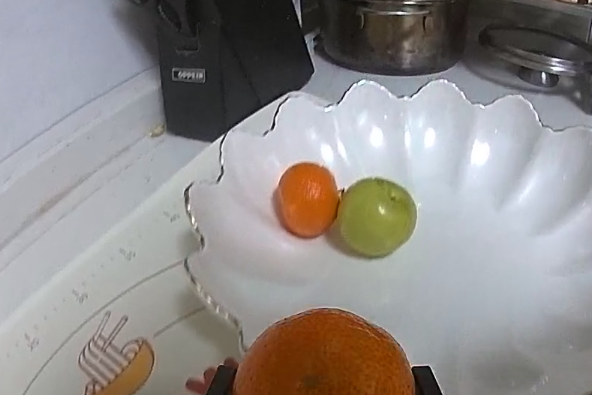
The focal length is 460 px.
Q: If a hand at the photo's centre reaches for the scalloped white bowl at (530, 273), does it go right or left?
A: Right.
Q: Right or left: which direction should I push the scalloped white bowl at (530, 273) to widen its gap from the photo's centre line?
A: Right.
